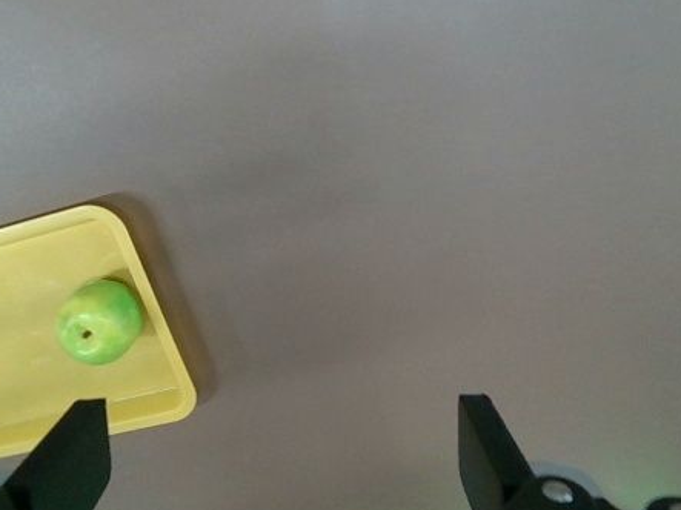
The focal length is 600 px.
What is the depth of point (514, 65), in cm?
53.9
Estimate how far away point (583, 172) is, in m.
0.57
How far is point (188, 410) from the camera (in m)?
0.65
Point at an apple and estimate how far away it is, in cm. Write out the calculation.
Position in the image: (99, 323)
Endpoints: (69, 352), (131, 291)
Size in pixels = sqrt((131 - 69)**2 + (352 - 291)**2) = 87 px
Physical size ~ 8.3 cm
Distance = focal length * physical size / size in pixels = 600 * 8.3 / 87 = 57.2 cm
